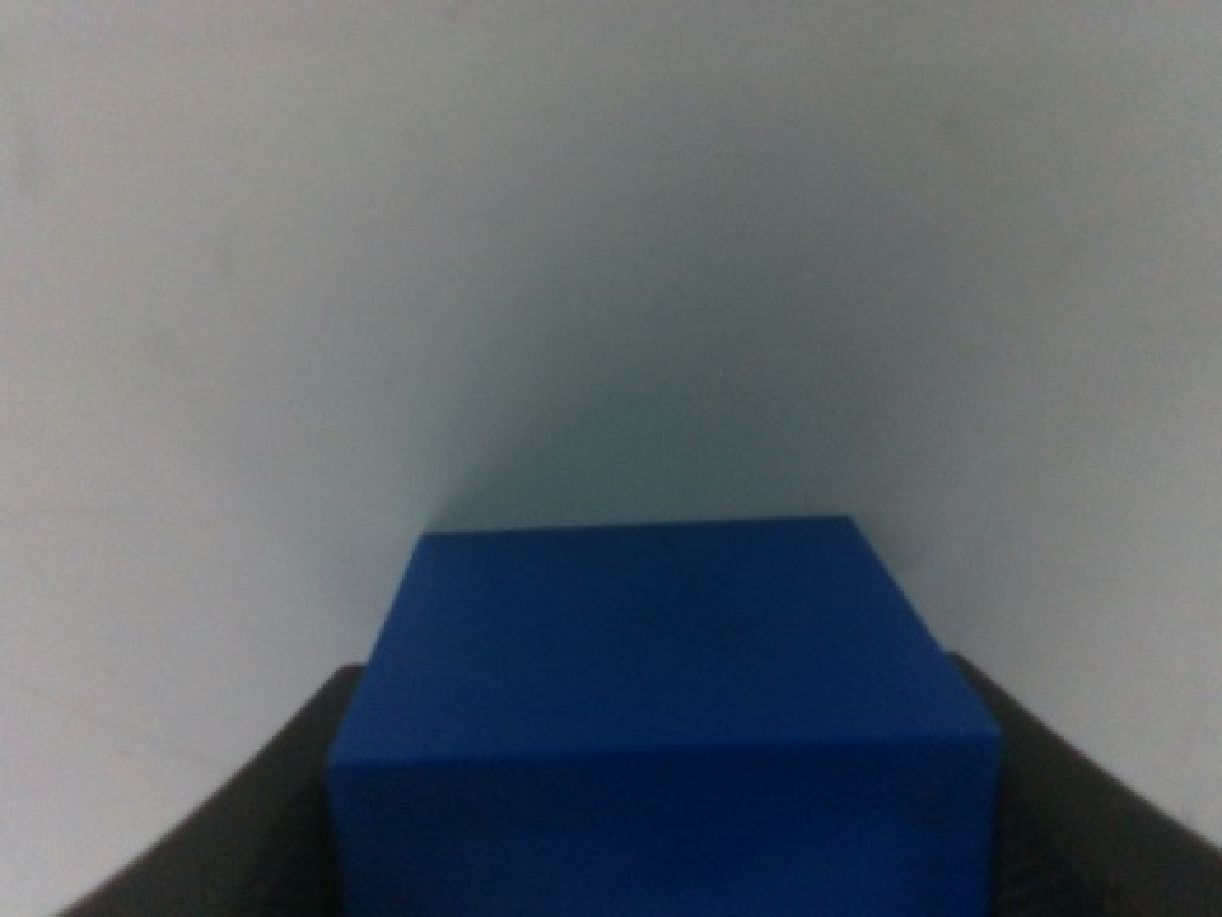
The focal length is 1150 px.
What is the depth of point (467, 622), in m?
0.114
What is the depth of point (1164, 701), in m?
0.147
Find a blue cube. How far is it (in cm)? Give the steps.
Position in the image: (670, 727)
Opposite edges: (344, 718), (991, 718)
Apparent span = 991 - 344 = 647 px
Real span ≈ 5.4 cm
Depth = focal length * real span / apparent span = 1150 * 5.4 / 647 = 9.6 cm
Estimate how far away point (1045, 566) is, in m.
0.141
